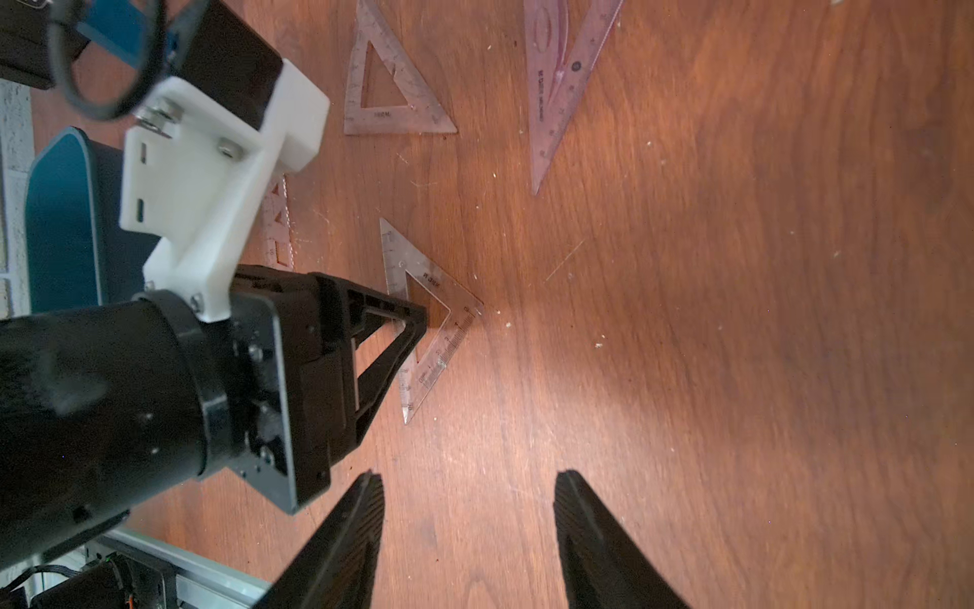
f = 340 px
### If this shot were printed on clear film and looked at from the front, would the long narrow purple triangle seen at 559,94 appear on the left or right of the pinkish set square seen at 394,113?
Right.

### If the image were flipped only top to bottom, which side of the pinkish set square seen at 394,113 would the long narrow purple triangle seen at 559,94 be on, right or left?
Right.

